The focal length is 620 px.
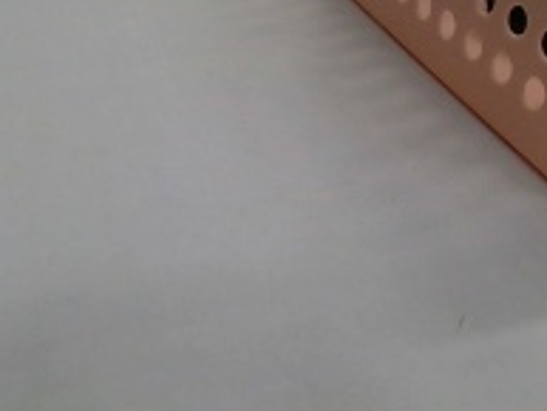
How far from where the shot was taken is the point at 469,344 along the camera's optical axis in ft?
0.53

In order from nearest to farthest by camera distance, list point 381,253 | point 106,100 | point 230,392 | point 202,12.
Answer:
point 230,392 → point 381,253 → point 106,100 → point 202,12

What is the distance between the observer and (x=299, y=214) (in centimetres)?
19.6

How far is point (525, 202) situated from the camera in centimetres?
20.4

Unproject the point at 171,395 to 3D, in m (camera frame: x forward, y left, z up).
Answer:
(0.146, 0.025, -0.046)

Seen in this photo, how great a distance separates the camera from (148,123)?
228 mm

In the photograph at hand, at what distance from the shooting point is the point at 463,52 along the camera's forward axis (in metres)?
0.24

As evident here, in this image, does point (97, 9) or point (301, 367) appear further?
point (97, 9)

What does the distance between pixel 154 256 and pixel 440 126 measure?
4.69 inches

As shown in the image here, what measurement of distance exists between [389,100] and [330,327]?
11.3 centimetres

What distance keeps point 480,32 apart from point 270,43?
0.09 m

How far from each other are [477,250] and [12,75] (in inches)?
7.57

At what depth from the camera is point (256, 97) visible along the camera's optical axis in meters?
0.24

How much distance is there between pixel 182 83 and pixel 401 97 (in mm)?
87

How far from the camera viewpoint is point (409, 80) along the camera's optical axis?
25.6 centimetres

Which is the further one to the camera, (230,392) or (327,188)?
(327,188)

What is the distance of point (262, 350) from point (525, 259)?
8.4 centimetres

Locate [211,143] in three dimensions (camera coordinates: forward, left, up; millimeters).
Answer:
(221, 23, 22)

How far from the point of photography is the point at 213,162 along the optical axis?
21.3cm

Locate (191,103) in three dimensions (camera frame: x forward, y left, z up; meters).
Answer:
(0.239, 0.032, 0.040)

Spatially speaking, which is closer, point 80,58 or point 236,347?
point 236,347

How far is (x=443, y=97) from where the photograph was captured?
248 millimetres

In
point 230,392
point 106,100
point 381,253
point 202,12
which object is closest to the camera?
point 230,392
